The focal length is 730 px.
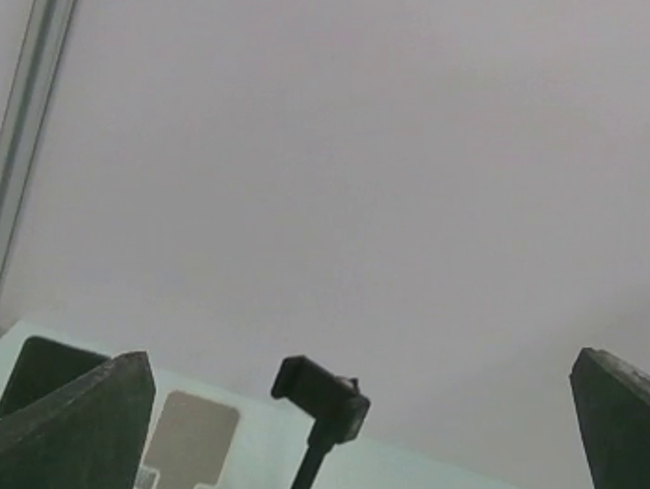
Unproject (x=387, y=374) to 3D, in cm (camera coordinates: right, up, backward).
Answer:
(7.2, -14.8, -82.1)

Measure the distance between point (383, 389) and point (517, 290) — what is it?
0.620ft

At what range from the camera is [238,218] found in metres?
0.769

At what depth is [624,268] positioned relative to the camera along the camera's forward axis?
77.7cm

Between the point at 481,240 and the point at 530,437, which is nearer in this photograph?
the point at 481,240

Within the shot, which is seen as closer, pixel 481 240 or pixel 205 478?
pixel 205 478

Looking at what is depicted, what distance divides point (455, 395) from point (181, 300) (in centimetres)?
32.8

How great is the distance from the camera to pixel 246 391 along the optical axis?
0.831m

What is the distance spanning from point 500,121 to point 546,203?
102 millimetres

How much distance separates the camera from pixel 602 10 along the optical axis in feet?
2.278

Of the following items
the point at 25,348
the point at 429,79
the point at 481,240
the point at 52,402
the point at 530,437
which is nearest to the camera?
the point at 52,402

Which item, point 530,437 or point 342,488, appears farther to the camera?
point 530,437

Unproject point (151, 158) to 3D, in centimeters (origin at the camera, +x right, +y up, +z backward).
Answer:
(-17.5, 8.6, -75.1)

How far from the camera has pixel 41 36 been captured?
0.700 meters

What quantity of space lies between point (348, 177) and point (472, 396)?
29.6 cm

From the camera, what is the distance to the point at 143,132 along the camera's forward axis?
74.3 cm

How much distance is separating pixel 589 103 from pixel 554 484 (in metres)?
0.459

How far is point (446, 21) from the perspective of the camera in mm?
702

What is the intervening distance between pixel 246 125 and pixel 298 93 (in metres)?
0.061

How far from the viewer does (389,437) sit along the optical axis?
2.778ft

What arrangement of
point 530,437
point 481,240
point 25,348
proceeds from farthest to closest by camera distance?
point 530,437, point 481,240, point 25,348

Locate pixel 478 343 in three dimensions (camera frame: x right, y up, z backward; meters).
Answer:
(0.173, -0.111, -0.807)

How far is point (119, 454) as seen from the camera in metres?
0.131
